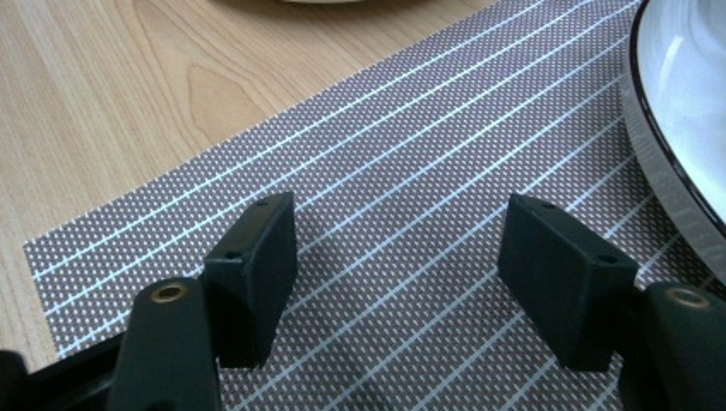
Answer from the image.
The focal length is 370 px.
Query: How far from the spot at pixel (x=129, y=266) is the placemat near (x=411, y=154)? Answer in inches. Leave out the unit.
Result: 3.7
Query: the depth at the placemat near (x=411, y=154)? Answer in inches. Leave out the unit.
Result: 5.0
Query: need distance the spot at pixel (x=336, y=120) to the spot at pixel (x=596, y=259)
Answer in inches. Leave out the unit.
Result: 3.8
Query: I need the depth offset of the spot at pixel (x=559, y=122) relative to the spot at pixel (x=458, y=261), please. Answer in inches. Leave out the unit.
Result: 1.0
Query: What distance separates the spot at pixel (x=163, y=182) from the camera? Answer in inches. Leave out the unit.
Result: 4.8
